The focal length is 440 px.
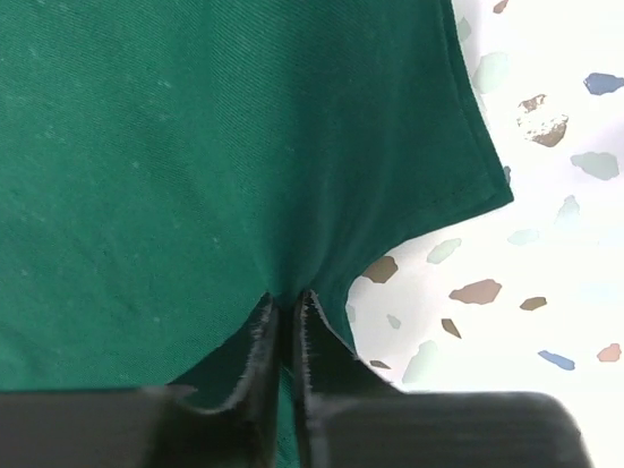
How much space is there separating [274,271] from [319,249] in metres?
0.017

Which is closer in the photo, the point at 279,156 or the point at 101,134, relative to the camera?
the point at 279,156

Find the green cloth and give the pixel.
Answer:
(173, 118)

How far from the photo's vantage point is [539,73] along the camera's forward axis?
14.2 cm

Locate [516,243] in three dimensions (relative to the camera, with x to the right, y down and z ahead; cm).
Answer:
(8.0, 0.4, 17.1)

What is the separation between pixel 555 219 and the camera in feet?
0.532

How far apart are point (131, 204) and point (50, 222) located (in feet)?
0.155

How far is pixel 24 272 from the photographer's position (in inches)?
8.85

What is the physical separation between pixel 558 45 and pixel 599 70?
15 millimetres

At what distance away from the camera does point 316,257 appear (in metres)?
0.139

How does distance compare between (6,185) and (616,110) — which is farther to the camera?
(6,185)

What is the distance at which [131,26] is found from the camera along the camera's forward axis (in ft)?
0.513

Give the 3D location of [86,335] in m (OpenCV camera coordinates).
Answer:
(-0.122, 0.055, 0.240)

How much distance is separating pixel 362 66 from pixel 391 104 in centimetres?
2.1

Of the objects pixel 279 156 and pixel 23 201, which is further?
pixel 23 201

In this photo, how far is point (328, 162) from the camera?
5.02 inches

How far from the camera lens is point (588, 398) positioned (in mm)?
194

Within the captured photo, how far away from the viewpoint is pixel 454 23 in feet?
0.458
